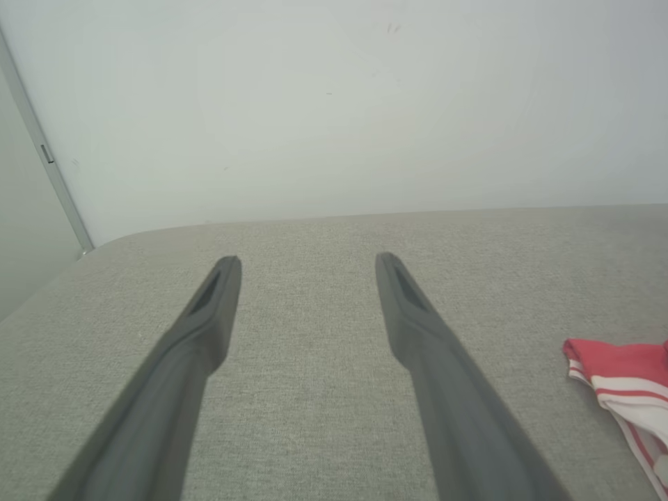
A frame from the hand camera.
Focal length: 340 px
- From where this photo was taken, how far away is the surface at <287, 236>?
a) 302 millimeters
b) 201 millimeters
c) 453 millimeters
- c
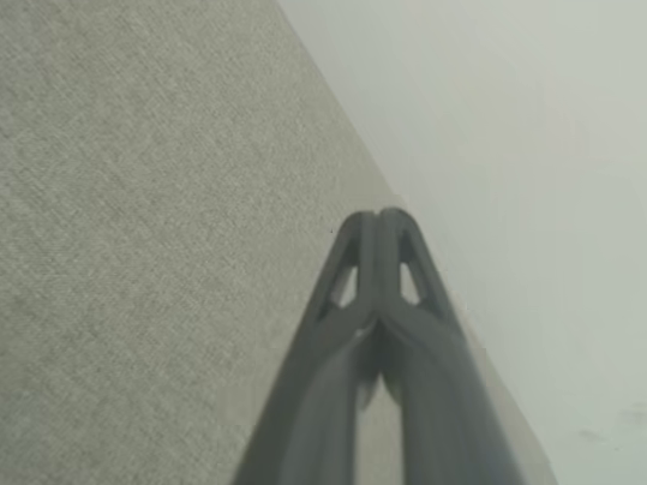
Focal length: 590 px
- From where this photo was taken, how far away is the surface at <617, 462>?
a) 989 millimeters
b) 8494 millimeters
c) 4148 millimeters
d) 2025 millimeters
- a
